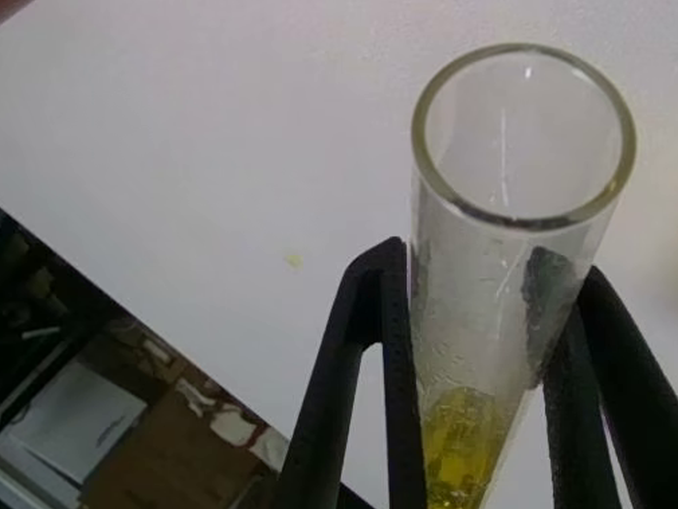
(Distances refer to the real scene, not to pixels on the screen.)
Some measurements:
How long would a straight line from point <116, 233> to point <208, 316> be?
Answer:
~5.8 centimetres
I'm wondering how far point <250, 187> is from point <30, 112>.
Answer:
It comes to 11.8 centimetres.
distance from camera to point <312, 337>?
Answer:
The depth is 37.8 centimetres.
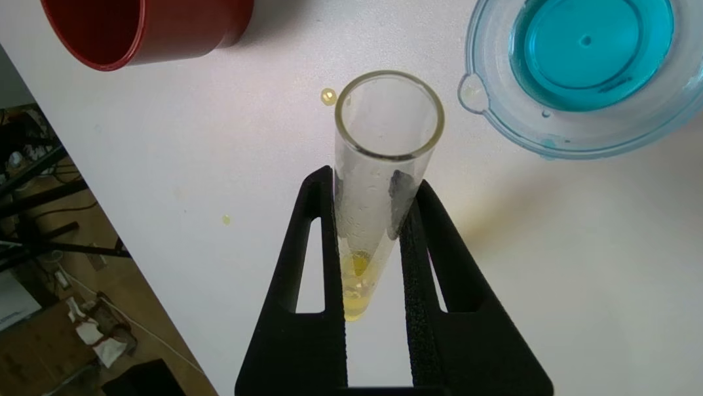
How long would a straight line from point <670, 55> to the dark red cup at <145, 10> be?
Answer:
~23.2 centimetres
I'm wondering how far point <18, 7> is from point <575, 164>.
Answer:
It comes to 47.4 centimetres.
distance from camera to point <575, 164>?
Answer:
The depth is 21.7 centimetres.
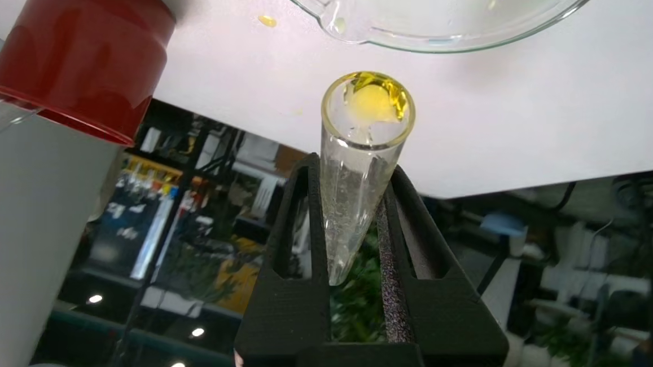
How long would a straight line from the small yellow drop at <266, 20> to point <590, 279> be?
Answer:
~316.5 centimetres
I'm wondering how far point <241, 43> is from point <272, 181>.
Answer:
It comes to 269.4 centimetres.
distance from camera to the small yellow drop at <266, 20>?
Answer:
The depth is 21.0 centimetres.
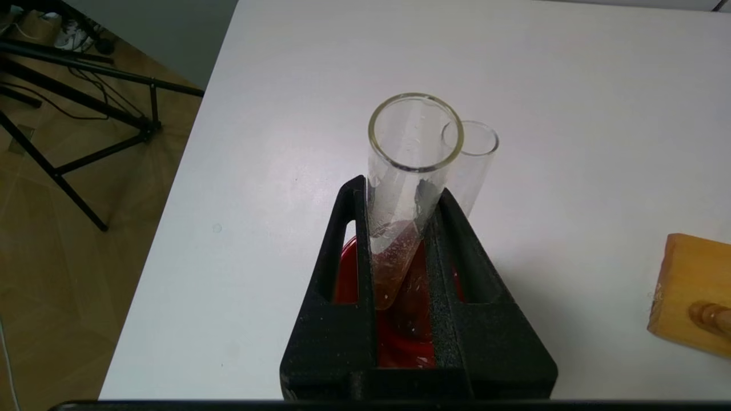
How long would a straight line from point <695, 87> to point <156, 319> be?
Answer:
~46.2 centimetres
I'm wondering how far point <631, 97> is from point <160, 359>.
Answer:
It comes to 43.3 centimetres.
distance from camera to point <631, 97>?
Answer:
The depth is 25.9 centimetres.
